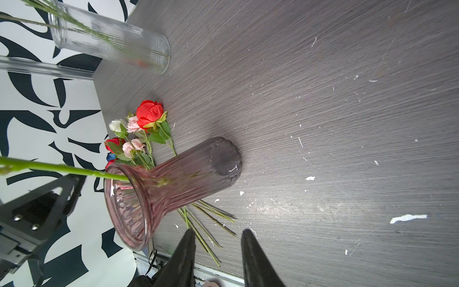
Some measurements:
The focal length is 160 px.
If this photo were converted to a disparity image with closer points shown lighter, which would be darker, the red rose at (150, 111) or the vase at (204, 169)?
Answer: The red rose
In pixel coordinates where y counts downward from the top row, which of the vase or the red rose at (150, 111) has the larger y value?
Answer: The vase
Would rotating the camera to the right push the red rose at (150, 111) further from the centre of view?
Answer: Yes
